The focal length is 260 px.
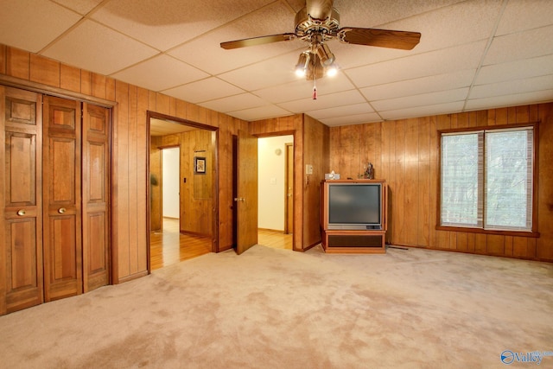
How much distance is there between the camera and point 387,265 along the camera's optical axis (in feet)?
12.2

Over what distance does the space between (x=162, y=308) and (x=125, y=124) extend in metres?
2.13

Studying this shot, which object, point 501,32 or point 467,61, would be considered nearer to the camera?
point 501,32

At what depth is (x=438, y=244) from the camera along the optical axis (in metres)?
4.58

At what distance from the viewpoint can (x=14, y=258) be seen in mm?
2324

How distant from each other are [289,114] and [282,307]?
3.21 meters

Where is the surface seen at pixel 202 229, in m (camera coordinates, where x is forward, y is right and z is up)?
(5.77, -1.66, -1.01)

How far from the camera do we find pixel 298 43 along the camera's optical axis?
7.06 feet

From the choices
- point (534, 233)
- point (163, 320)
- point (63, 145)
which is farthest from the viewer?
point (534, 233)

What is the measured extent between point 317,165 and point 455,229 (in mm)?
2638

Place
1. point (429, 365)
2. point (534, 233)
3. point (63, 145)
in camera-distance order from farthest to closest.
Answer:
point (534, 233), point (63, 145), point (429, 365)

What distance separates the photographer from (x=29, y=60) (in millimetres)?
2363

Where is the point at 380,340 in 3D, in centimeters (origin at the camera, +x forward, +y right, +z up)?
(197, 80, -120)

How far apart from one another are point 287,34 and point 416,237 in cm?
446

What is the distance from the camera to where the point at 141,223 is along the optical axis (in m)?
3.24

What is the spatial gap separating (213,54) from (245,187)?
250 cm

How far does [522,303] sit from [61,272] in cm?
468

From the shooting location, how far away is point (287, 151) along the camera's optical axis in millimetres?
6188

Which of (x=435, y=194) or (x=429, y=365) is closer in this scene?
(x=429, y=365)

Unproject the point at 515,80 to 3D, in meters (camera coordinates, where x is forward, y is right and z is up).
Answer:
(2.97, 2.77, 1.20)

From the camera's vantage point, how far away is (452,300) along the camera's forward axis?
2.63m

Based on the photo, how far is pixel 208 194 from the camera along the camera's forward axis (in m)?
5.64

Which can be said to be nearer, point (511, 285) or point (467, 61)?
point (467, 61)
